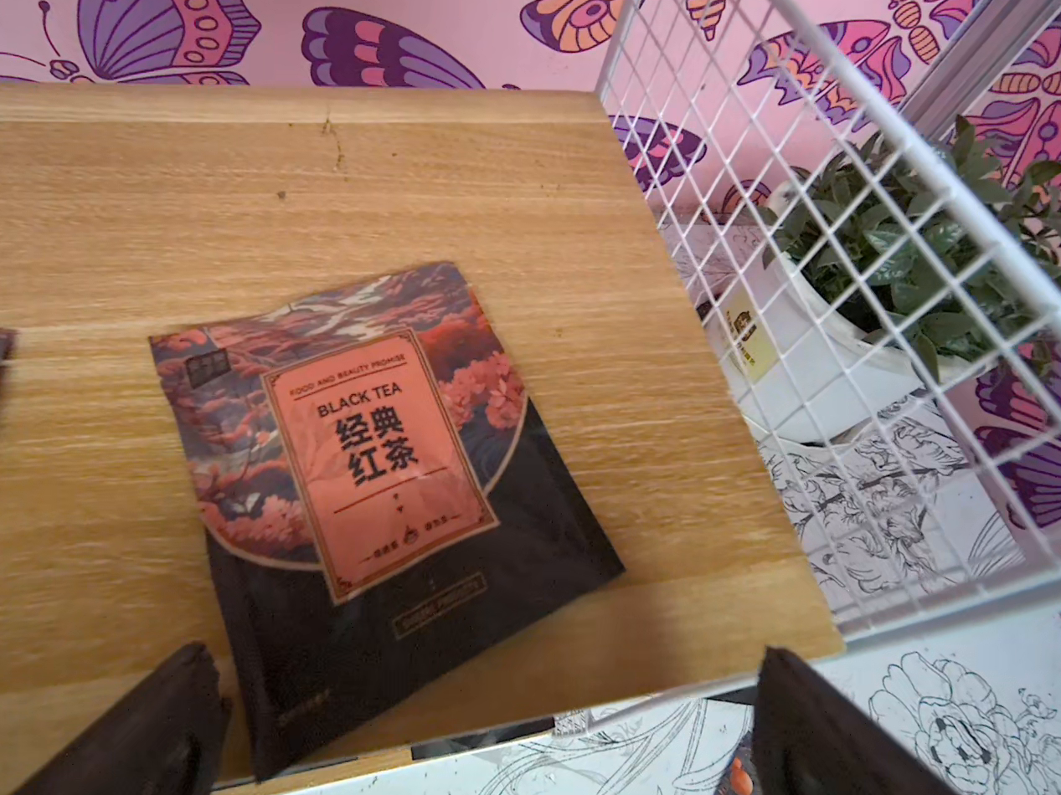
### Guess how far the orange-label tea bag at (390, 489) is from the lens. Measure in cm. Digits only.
12.1

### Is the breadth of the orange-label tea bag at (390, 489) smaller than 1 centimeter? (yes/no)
No.

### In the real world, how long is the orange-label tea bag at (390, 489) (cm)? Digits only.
5.1

